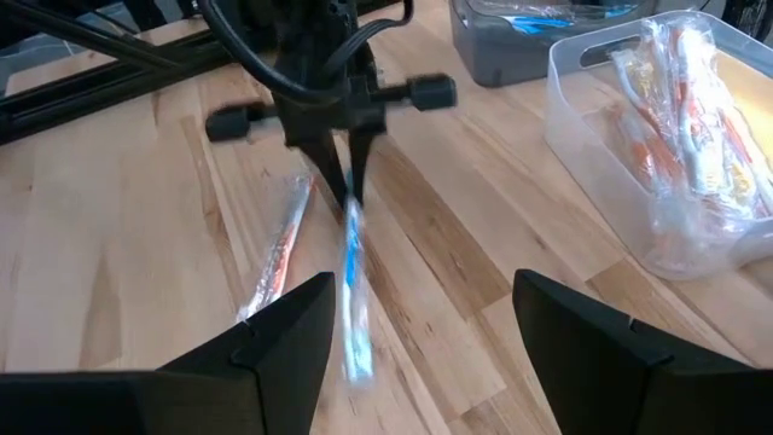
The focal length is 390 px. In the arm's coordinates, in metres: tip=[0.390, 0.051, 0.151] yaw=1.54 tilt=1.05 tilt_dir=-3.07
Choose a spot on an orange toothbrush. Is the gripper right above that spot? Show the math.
Orange toothbrush: at (277, 251)
Going straight down, the gripper lands at: (462, 414)
Gap right in the image: about -0.136 m
Gap up in the image: about 0.124 m
Image right, in the arm's axes = (cos(yaw), sin(yaw)) = (cos(1.54), sin(1.54)) = (0.031, 1.000)
Image up, in the arm's axes = (-sin(yaw), cos(yaw)) = (-1.000, 0.031)
Move = gap right * image right + gap up * image up = -0.136 * (0.031, 1.000) + 0.124 * (-1.000, 0.031) = (-0.128, -0.132) m
Target = tip + move = (0.390, 0.051) + (-0.128, -0.132) = (0.262, -0.081) m
Distance to move = sqrt((-0.128)^2 + (-0.132)^2) = 0.184 m
Lined up (within 0.02 m)? 0.184 >= 0.02, so no
